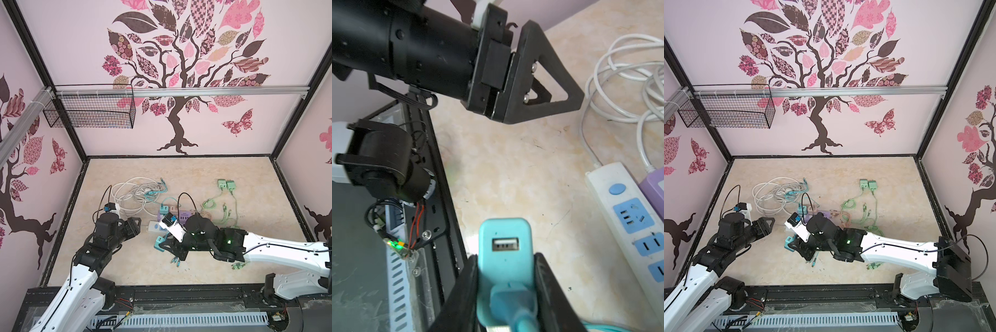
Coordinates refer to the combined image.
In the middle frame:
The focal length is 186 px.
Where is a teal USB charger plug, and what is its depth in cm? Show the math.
Location: (506, 244)
Edge pixels: (478, 276), (533, 274)
Span in pixels = √((533 - 478)² + (276 - 274)²) = 55 px
Actual span ≈ 2.4 cm
Distance from the camera = focal length · actual span / span in pixels = 186 · 2.4 / 55 = 8.1 cm
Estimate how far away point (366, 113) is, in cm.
54.4
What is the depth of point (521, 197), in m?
0.309
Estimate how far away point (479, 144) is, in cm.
38.5
